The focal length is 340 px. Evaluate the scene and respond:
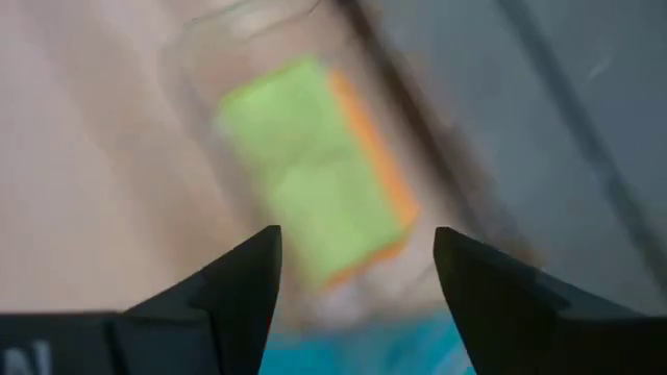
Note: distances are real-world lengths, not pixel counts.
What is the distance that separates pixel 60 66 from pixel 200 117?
10.8 centimetres

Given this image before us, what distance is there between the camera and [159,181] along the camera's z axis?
0.869 ft

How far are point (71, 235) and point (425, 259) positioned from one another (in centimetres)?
28.6

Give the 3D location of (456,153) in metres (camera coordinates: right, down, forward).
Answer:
(0.121, -0.034, 0.330)

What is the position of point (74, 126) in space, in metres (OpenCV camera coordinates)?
(-0.197, -0.048, 0.256)

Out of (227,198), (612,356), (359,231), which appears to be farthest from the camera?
(227,198)

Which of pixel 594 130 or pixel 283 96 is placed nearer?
pixel 283 96

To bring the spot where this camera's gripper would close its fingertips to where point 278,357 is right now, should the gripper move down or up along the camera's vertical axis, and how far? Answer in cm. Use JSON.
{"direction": "down", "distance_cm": 11.7}

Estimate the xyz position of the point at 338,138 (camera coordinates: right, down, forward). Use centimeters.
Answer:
(0.3, -3.5, 23.4)

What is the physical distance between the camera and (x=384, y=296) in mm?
296

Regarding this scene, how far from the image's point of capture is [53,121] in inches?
9.96

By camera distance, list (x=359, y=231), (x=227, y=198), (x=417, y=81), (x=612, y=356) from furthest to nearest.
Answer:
(x=417, y=81) → (x=227, y=198) → (x=359, y=231) → (x=612, y=356)

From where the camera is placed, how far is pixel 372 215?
9.08 inches

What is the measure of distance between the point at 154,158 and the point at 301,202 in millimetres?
126

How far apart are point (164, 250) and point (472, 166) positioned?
285 mm

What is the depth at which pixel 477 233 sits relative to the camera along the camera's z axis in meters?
0.326

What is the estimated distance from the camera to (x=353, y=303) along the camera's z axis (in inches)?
11.39

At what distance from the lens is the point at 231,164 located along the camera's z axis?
0.278 meters

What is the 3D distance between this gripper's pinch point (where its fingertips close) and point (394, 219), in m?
0.123

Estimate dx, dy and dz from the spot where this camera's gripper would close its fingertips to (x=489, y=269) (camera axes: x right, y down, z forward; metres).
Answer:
(0.024, -0.001, -0.034)

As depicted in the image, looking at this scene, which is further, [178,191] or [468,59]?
[468,59]

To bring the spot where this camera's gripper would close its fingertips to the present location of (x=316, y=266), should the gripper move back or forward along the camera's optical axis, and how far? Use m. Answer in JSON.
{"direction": "forward", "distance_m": 0.130}

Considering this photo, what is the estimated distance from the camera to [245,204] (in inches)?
10.92

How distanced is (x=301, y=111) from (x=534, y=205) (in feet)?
0.864

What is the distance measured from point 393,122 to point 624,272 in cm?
30.5

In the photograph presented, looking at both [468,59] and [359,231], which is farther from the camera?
[468,59]

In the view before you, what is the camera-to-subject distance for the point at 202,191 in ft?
0.890
